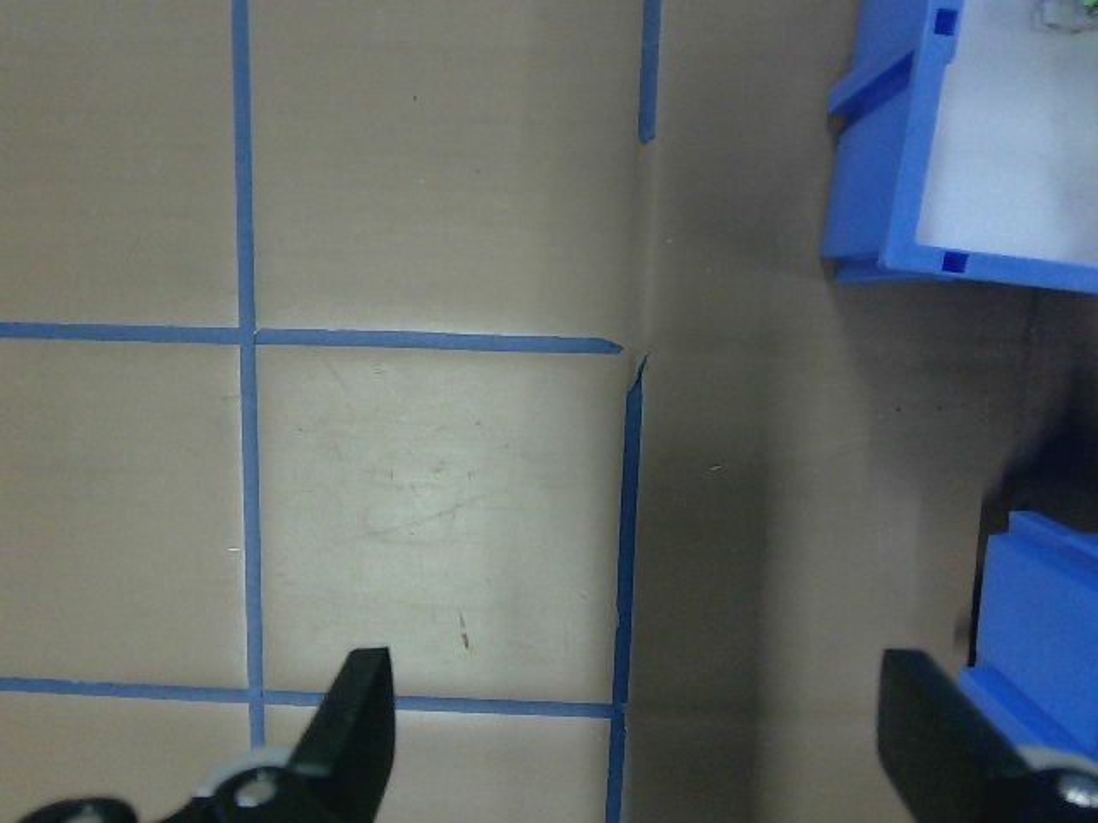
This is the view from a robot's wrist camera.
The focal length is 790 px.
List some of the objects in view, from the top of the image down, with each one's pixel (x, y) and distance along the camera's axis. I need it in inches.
blue plastic bin: [889, 100], 15.4 in
blue plastic bin: [1033, 676], 16.2 in

